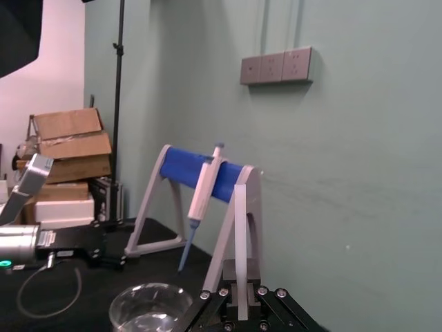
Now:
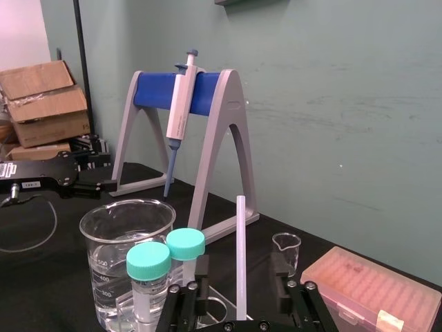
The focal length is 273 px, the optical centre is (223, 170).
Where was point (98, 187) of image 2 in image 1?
[123, 260]
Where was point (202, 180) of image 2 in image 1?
[216, 263]
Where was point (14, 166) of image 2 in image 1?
[53, 234]
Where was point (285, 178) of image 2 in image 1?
[293, 249]
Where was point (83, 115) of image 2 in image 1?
[105, 158]
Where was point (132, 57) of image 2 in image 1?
[159, 114]
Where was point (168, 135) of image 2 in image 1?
[189, 214]
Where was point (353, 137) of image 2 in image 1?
[360, 221]
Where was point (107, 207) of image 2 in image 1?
[132, 289]
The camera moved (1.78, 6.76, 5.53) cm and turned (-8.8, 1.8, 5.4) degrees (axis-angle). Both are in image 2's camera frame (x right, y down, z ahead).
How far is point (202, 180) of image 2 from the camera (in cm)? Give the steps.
Match in image 1: (216, 263)
Lens distortion: small
With the camera's turn undone = (216, 263) rotated by (8.8, -1.8, -5.4) degrees = (214, 219)
Shift in y = 219 - 180 = 39 px
Pixels from centre = 219 - 170 = 49 px
Depth = (focal length * move down - pixels from centre * move ahead) / shift = (273 * 6.76 - 49 * 5.53) / 39 = (1845.48 - 270.97) / 39 = 1574.51 / 39 = 40.4 cm
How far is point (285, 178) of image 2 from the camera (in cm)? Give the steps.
Match in image 1: (293, 249)
Lens distortion: small
With the camera's turn undone = (293, 249) rotated by (8.8, -1.8, -5.4) degrees = (287, 199)
Shift in y = 199 - 178 = 21 px
Pixels from centre = 199 - 170 = 29 px
Depth = (focal length * move down - pixels from centre * move ahead) / shift = (273 * 6.76 - 29 * 5.53) / 21 = (1845.48 - 160.37) / 21 = 1685.11 / 21 = 80.2 cm
